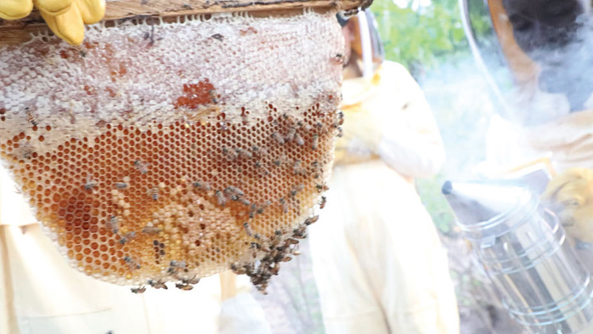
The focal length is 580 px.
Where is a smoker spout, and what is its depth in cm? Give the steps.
Position in the image: (483, 200)
Endpoints: (448, 202), (529, 197)
Size in pixels = √((529 − 448)² + (202 − 197)²) = 81 px
Physical size ≈ 9.5 cm
Depth = focal length × physical size / size in pixels = 580 × 9.5 / 81 = 68.0 cm
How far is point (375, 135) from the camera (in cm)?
71.3
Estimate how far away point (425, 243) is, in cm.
69.2
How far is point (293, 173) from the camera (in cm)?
40.1
